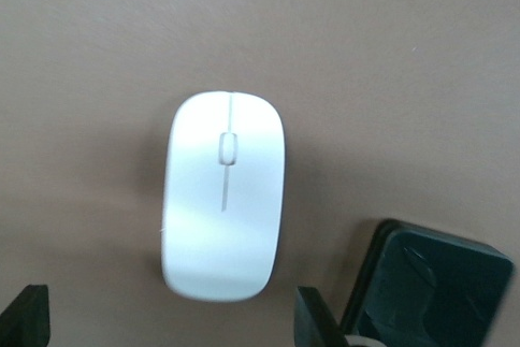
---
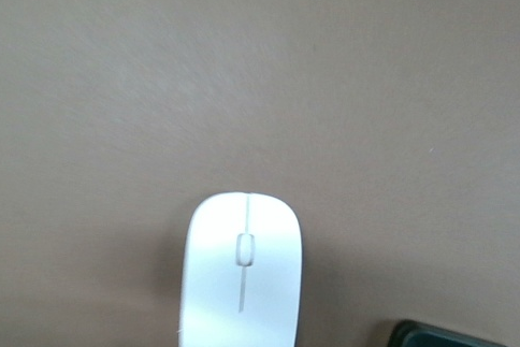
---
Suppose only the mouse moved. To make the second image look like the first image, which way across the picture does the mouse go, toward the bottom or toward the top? toward the top
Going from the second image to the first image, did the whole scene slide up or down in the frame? up
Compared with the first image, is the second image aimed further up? yes
